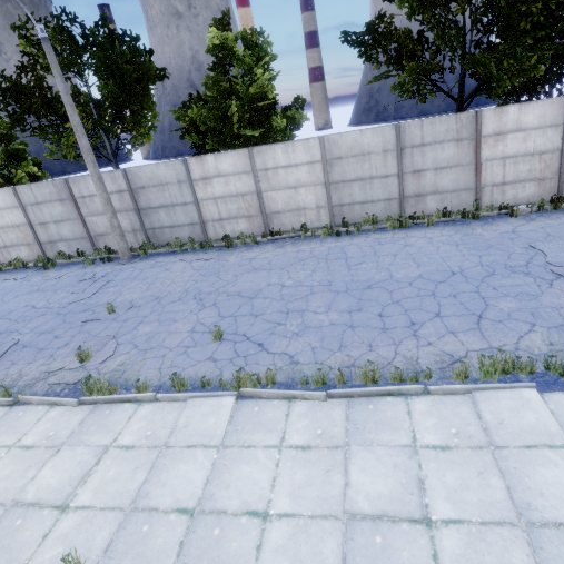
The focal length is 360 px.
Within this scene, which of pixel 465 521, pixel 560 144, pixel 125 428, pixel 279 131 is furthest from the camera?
pixel 279 131

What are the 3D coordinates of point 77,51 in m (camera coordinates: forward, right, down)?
(16.38, -9.40, -10.66)

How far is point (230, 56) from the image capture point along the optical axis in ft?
46.7

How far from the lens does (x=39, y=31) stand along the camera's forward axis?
12.4m

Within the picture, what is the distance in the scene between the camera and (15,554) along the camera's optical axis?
5.04m

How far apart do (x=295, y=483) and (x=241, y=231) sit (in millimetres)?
12158

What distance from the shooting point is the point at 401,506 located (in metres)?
4.45

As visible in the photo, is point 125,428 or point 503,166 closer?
point 125,428

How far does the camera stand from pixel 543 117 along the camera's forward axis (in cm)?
1189

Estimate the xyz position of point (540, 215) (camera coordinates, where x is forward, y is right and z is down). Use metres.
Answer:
(12.04, 9.19, -2.39)

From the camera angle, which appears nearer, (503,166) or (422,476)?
(422,476)

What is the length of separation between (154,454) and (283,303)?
4.85 metres

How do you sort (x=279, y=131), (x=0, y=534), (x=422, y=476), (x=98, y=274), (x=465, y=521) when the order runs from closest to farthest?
(x=465, y=521), (x=422, y=476), (x=0, y=534), (x=98, y=274), (x=279, y=131)

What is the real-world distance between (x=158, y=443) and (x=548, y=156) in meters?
15.3

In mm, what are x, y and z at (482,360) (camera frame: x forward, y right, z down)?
(5937, 3406, 1324)

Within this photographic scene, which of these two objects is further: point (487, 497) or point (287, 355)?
point (287, 355)

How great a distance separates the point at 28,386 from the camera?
8550 mm

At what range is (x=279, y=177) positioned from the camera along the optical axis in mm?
14534

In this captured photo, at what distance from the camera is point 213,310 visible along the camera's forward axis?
1018cm

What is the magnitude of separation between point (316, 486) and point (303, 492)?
0.19 meters

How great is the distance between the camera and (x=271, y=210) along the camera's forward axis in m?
15.3

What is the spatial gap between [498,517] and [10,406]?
9068mm

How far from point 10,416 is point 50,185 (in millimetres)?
12569
